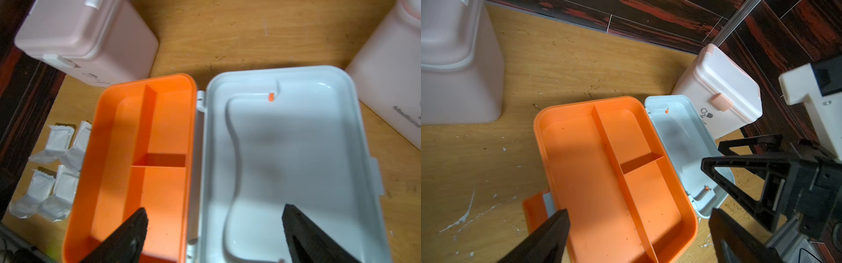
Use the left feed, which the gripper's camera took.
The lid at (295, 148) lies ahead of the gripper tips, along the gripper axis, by 75 millimeters.
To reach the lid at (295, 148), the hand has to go right.
